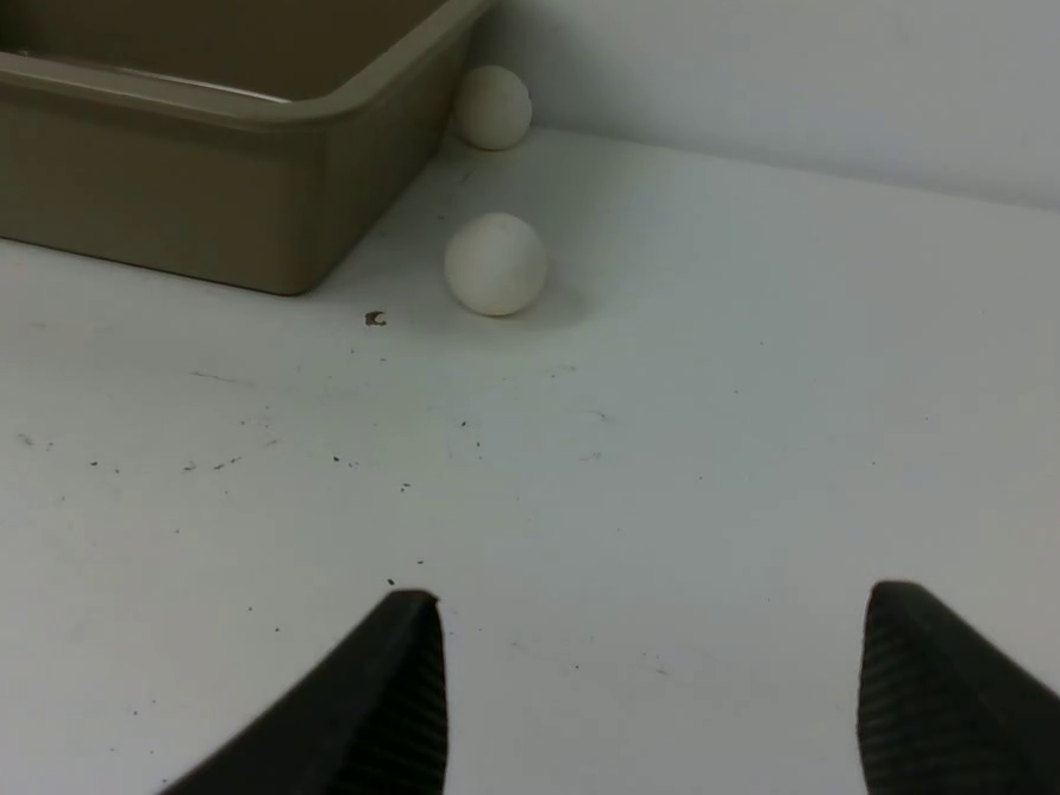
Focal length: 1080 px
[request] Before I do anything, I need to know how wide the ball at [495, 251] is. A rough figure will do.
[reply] 4cm
